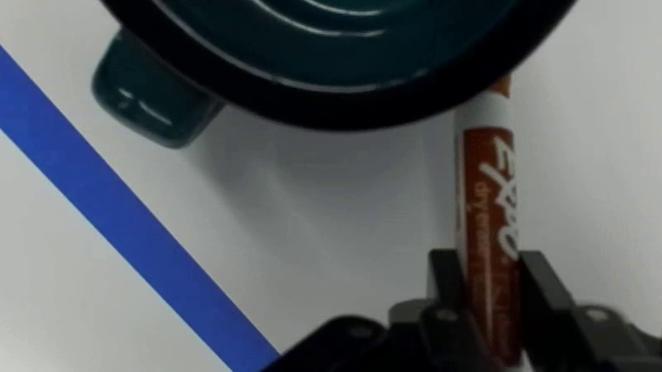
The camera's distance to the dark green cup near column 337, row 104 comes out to 12.5 cm.
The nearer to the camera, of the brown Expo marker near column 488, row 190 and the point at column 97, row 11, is the brown Expo marker near column 488, row 190.
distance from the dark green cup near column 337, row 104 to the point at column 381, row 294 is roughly 13.8 cm
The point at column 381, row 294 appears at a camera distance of 24.7 cm.
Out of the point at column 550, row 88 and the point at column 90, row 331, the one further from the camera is the point at column 90, row 331.
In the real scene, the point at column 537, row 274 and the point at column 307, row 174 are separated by 10.8 cm, point to point.
